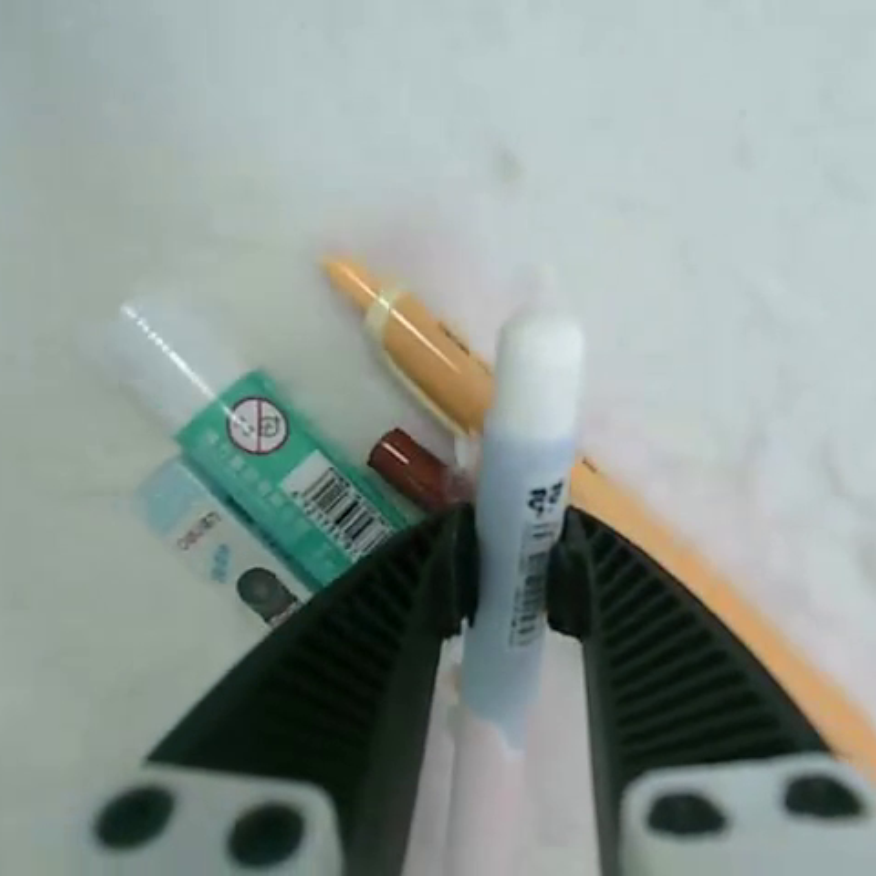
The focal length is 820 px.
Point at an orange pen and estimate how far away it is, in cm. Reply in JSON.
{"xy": [692, 557], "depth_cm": 17.3}
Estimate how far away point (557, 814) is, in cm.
19.0
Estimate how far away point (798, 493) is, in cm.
16.7
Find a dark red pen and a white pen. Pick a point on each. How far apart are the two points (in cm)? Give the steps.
Dark red pen: at (409, 466), depth ≈ 16.7 cm
White pen: at (531, 440), depth ≈ 13.0 cm
Offset across the image ≈ 2.6 cm
Depth offset = 16.7 - 13.0 = 3.7 cm
Straight-line distance = sqrt(offset across the image^2 + depth offset^2) = sqrt(2.6^2 + 3.7^2) = 4.5 cm
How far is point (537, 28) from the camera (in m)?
0.150
